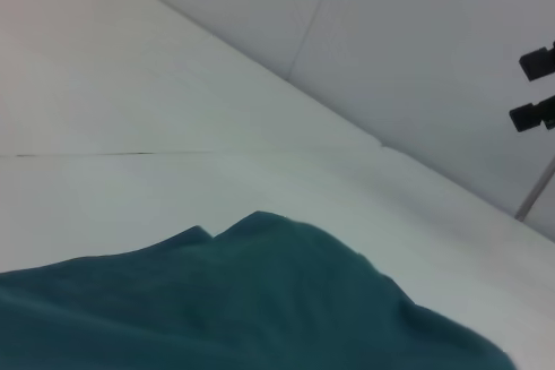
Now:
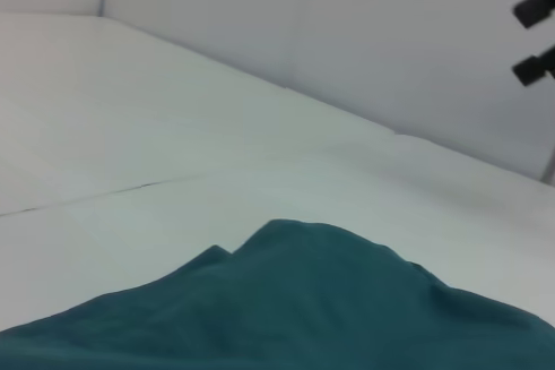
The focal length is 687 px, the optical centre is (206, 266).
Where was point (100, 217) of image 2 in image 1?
[89, 181]
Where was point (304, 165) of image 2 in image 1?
[294, 164]
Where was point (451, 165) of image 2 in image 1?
[433, 188]
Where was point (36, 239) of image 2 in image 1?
[24, 191]
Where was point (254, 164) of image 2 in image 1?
[246, 155]
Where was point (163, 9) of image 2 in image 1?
out of view
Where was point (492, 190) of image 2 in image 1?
[467, 219]
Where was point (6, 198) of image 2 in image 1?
out of view
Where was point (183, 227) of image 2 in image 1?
[170, 205]
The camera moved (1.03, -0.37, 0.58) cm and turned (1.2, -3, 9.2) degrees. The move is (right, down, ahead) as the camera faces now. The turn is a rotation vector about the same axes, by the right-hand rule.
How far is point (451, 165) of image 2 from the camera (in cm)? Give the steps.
Match in image 1: (433, 188)
Lens distortion: small
Without the rotation = (433, 188) rotated by (-1.2, 3, -9.2) degrees = (458, 162)
Shift in x = 458 - 451 = 7 px, too small to triangulate
Estimated depth ≈ 80.0 cm
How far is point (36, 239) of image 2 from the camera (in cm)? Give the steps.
Match in image 1: (24, 191)
Lens distortion: small
Without the rotation = (24, 191) rotated by (-1.2, 3, -9.2) degrees = (54, 233)
Shift in x = 54 - 36 = 18 px
Pixels from centre = 54 - 206 = -152 px
Depth = (focal length · move right - pixels from centre · move ahead) / shift = (687 · 1.03 - (-152) · 0.58) / 18 = (707.61 - (-88.16)) / 18 = 795.77 / 18 = 44.2 cm
